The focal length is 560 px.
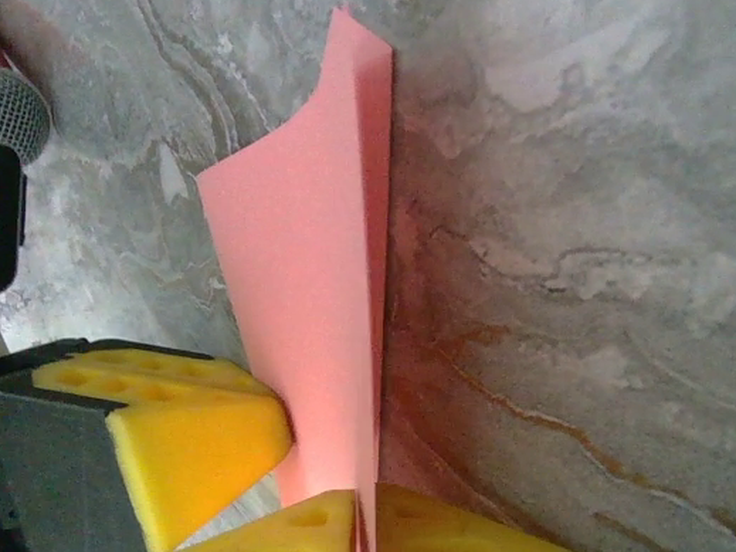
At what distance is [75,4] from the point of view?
0.21m

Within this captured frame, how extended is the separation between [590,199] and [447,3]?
0.102 feet

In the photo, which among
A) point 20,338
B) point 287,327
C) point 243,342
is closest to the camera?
point 287,327

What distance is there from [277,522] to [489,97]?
0.06m

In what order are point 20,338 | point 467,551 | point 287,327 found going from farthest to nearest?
point 20,338
point 287,327
point 467,551

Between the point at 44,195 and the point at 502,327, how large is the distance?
395 mm

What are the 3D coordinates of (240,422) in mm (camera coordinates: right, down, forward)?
(-30, 34, 126)

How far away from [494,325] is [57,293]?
468 millimetres

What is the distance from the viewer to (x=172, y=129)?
0.16 meters

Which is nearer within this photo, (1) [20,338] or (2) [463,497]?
(2) [463,497]

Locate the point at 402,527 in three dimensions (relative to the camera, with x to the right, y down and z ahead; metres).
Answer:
(0.005, 0.034, 0.073)

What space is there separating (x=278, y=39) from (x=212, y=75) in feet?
0.11

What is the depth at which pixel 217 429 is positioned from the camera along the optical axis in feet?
0.40

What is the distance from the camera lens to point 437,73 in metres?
0.07

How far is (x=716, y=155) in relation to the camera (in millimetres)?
51

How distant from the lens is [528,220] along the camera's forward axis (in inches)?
2.69

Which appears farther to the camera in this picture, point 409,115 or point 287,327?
point 287,327

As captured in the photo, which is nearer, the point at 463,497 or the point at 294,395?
the point at 463,497

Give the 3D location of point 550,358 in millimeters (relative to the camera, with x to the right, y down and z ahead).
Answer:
(23, 10, 70)

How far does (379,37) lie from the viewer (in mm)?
82

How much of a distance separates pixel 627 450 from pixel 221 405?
89 millimetres

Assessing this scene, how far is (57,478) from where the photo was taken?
11.9cm

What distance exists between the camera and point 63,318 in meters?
0.46
